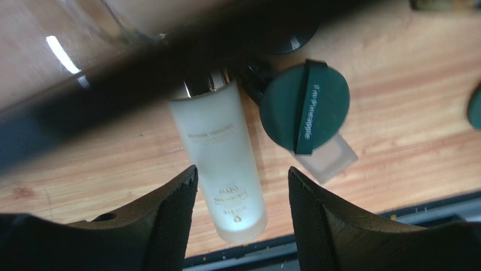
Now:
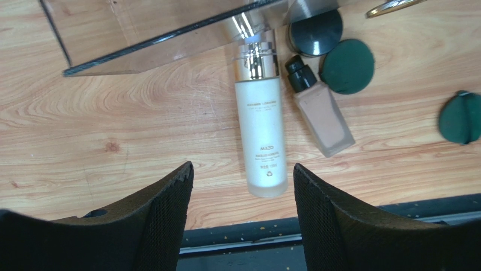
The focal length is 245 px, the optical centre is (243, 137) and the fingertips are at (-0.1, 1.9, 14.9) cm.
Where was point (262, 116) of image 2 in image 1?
[213, 150]
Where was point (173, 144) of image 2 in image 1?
[108, 179]
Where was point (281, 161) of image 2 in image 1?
[251, 200]
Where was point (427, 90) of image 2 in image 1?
[458, 65]
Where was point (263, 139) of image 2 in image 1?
[222, 180]
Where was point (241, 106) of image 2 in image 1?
[183, 134]
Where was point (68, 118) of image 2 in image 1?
out of view
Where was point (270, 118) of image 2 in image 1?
[226, 151]
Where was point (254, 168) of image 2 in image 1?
[216, 212]
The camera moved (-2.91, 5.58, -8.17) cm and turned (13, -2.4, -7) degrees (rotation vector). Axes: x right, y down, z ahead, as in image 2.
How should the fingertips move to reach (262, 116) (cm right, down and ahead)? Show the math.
Match in image 1: (213, 150)
Lens distortion: small
Corrected for the turn = (213, 150) rotated by (-13, 2.4, 7) degrees = (218, 204)
Disparity in y = 204 - 116 = 88 px
Pixels from centre = 204 - 137 = 67 px
Depth = (focal length · move down - pixels from centre · move ahead) / disparity = (245 · 5.58 - 67 · (-8.17)) / 88 = (1367.1 - (-547.39)) / 88 = 1914.49 / 88 = 21.8 cm
Right of the camera = (x - centre x) · depth / focal length = (262 - 243) · 21.8 / 245 = 1.7 cm
Down from the camera = (y - centre y) · depth / focal length = (116 - 137) · 21.8 / 245 = -1.9 cm
From the fingertips = (right, down, depth) - fingertips = (1.7, -1.9, 21.8) - (-0.1, 1.9, 14.9) = (1.8, -3.8, 6.9) cm
If I closed now, would that point be between the fingertips? no
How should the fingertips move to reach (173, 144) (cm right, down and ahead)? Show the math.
Match in image 1: (108, 179)
Lens distortion: small
Corrected for the turn = (108, 179) rotated by (-13, 2.4, 7) degrees = (106, 220)
Disparity in y = 220 - 144 = 76 px
Pixels from centre = 220 - 137 = 83 px
Depth = (focal length · move down - pixels from centre · move ahead) / disparity = (245 · 5.58 - 83 · (-8.17)) / 76 = (1367.1 - (-678.11)) / 76 = 2045.21 / 76 = 26.9 cm
Right of the camera = (x - centre x) · depth / focal length = (173 - 243) · 26.9 / 245 = -7.7 cm
Down from the camera = (y - centre y) · depth / focal length = (144 - 137) · 26.9 / 245 = 0.8 cm
From the fingertips = (right, down, depth) - fingertips = (-7.7, 0.8, 26.9) - (-0.1, 1.9, 14.9) = (-7.6, -1.1, 12.0) cm
If I closed now, would that point be between the fingertips? no
